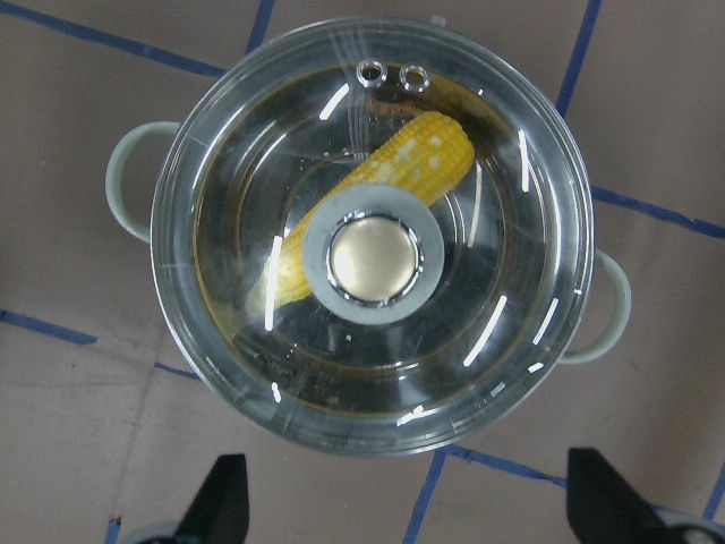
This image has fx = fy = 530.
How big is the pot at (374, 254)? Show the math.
Actual span: about 24.5 cm
Edge pixels: (174, 335), (571, 136)
Span in the image = sqrt((571 - 174)^2 + (335 - 136)^2) = 444 px
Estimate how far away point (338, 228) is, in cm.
23.4
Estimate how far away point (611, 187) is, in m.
0.42
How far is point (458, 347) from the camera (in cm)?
36.1
